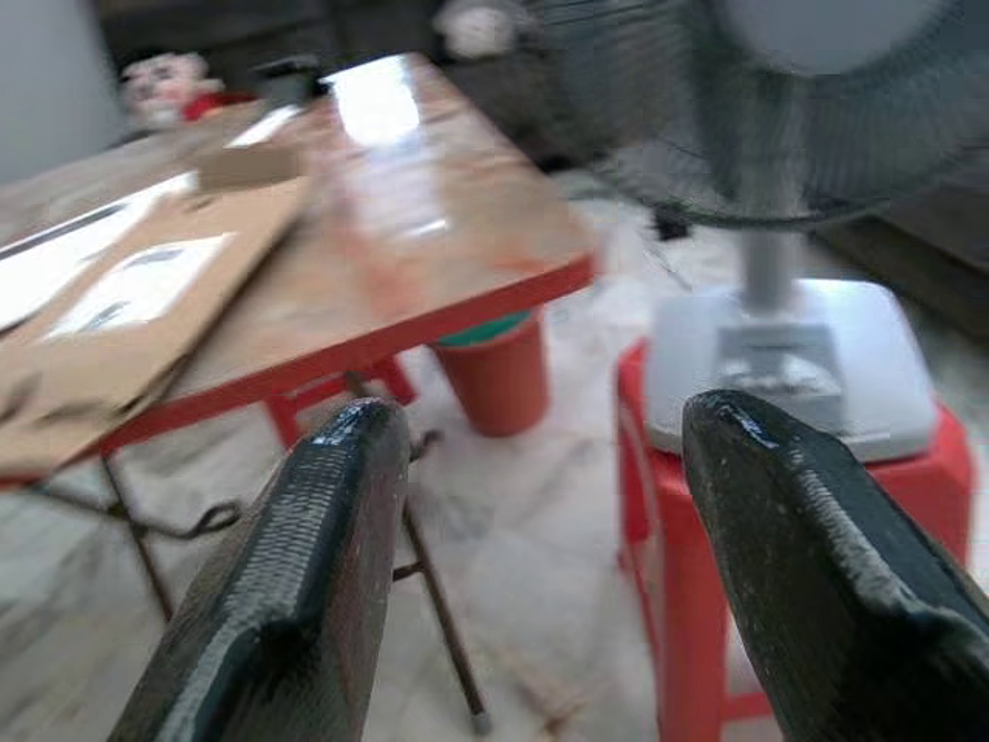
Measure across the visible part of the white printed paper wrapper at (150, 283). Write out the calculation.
Physical span ≈ 13.1 cm
Opposite edges: (46, 336), (223, 247)
Span in the image = √((223 − 46)² + (336 − 247)²) = 198 px
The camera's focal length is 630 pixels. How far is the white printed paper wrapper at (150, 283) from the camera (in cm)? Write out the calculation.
Distance = focal length × physical span ÷ span in the image = 630 × 13.1 ÷ 198 = 41.7 cm
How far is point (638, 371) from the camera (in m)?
0.758
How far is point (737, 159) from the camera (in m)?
0.431
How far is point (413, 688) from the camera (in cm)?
94.5
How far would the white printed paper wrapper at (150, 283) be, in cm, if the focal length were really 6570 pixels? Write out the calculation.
Distance = focal length × physical span ÷ span in the image = 6570 × 13.1 ÷ 198 = 434.7 cm
